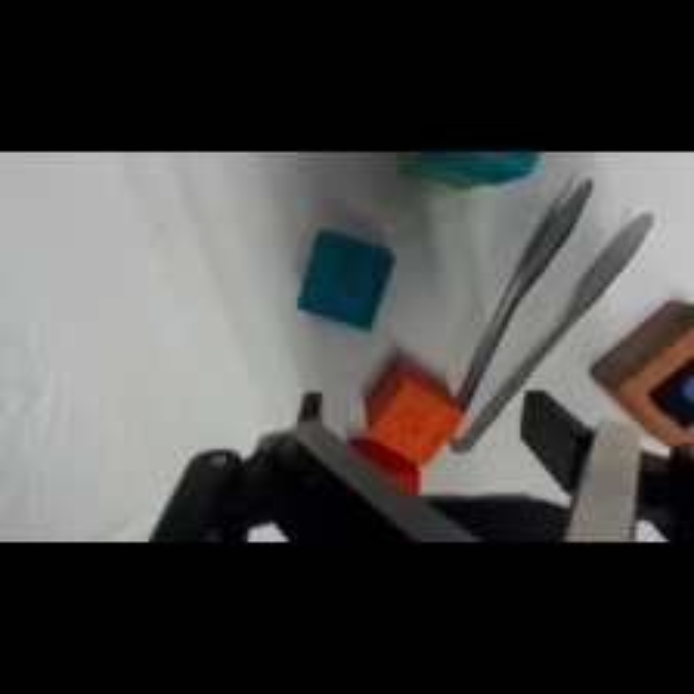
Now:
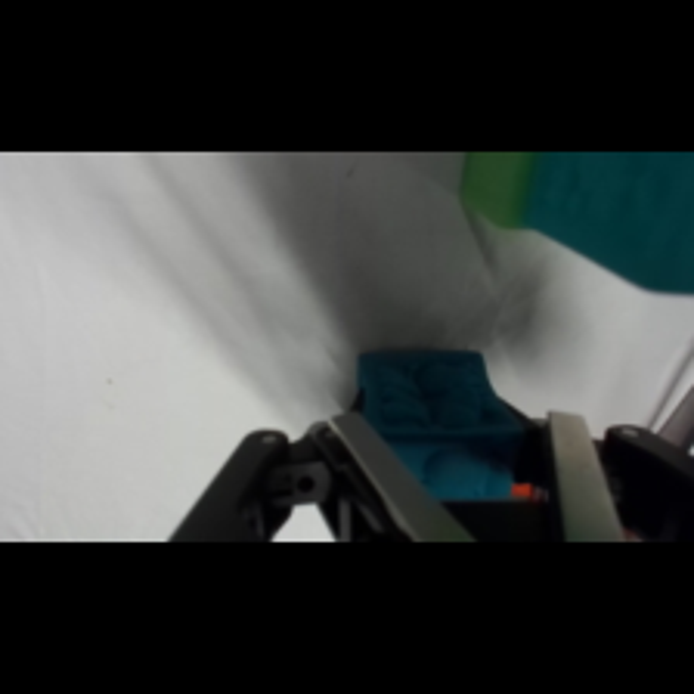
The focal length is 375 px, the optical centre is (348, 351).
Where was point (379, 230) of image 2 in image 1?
[353, 175]
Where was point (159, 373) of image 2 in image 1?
[199, 229]
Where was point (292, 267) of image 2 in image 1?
[302, 183]
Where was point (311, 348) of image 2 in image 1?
[298, 236]
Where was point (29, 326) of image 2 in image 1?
[130, 176]
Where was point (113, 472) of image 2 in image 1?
[131, 300]
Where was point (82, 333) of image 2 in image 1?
[162, 189]
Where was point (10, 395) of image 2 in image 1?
[89, 220]
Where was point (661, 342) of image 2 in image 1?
[486, 280]
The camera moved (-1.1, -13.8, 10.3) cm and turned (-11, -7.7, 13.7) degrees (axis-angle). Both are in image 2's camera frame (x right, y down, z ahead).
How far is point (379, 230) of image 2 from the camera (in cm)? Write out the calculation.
Same point in image 1: (353, 175)
Lens distortion: small
Corrected for the turn = (353, 175) rotated by (11, 7.7, -13.7) degrees = (350, 75)
Shift in y = 75 - 230 = -155 px
Pixels from centre = 75 - 351 = -276 px
Depth = (focal length · move down - pixels from centre · move ahead) / shift = (375 · (-13.8) - (-276) · 10.3) / (-155) = (-5175 - (-2842.8)) / (-155) = -2332.2 / (-155) = 15.0 cm
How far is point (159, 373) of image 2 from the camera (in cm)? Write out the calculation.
Same point in image 1: (199, 229)
Lens distortion: small
Corrected for the turn = (199, 229) rotated by (11, 7.7, -13.7) degrees = (212, 188)
Shift in y = 188 - 373 = -185 px
Pixels from centre = 188 - 351 = -163 px
Depth = (focal length · move down - pixels from centre · move ahead) / shift = (375 · (-13.8) - (-163) · 10.3) / (-185) = (-5175 - (-1678.9)) / (-185) = -3496.1 / (-185) = 18.9 cm
